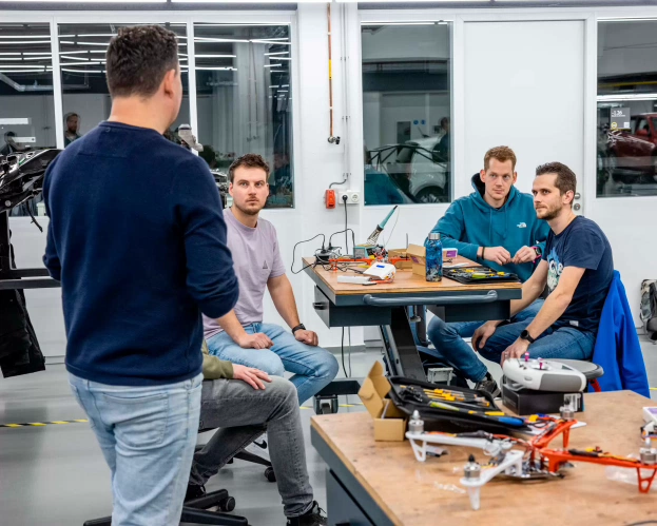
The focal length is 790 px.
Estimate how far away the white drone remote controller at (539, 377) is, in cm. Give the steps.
Opposite edges: (503, 373), (586, 377)
Real span ≈ 18.5 cm
Span in the image = sqrt((586 - 503)^2 + (377 - 373)^2) = 83 px
Depth = focal length * real span / span in the image = 790 * 18.5 / 83 = 176.1 cm
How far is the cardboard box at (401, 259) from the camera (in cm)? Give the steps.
Opposite edges: (388, 259), (411, 259)
Real span ≈ 10.2 cm
Span in the image = 411 - 388 = 23 px
Depth = focal length * real span / span in the image = 790 * 10.2 / 23 = 350.3 cm
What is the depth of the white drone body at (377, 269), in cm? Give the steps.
Opposite edges: (363, 271), (393, 276)
Real span ≈ 11.9 cm
Span in the image = sqrt((393 - 363)^2 + (276 - 271)^2) = 30 px
Depth = focal length * real span / span in the image = 790 * 11.9 / 30 = 313.4 cm
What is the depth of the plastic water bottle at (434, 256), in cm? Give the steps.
Opposite edges: (433, 231), (433, 281)
Real span ≈ 19.3 cm
Span in the image = 281 - 231 = 50 px
Depth = focal length * real span / span in the image = 790 * 19.3 / 50 = 304.9 cm
